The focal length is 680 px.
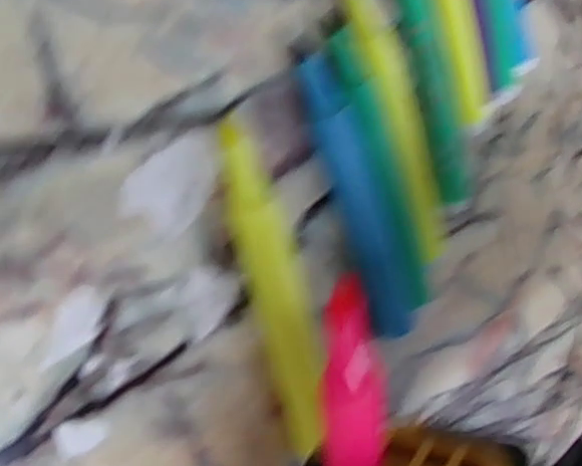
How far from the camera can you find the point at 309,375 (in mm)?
215

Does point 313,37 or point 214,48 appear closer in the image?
point 214,48

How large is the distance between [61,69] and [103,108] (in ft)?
0.051

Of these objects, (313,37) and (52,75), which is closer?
(52,75)

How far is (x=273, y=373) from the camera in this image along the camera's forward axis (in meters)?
0.220

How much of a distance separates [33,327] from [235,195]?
0.236ft

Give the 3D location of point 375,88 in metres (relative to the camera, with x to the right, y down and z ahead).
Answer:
(0.032, -0.051, 0.236)

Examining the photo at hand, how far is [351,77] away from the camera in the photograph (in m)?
0.231

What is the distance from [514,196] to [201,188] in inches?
9.74

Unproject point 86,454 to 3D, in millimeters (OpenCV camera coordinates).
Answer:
(-53, 59, 166)

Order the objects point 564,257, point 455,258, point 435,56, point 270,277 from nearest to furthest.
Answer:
point 270,277, point 435,56, point 455,258, point 564,257

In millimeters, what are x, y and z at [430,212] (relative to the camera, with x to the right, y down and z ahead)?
(58, -9, 271)

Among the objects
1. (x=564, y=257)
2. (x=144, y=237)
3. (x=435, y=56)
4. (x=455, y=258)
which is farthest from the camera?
(x=564, y=257)

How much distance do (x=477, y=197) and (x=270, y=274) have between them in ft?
0.568

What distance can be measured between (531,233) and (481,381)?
0.104 m

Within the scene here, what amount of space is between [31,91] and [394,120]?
142mm

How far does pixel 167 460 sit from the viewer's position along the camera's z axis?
0.187m

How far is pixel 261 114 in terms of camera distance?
210 mm

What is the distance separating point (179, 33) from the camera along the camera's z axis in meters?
0.184

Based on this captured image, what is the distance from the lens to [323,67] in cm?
22.1

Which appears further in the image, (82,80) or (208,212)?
(208,212)

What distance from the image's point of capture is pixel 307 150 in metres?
0.229

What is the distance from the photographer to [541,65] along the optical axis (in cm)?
42.6
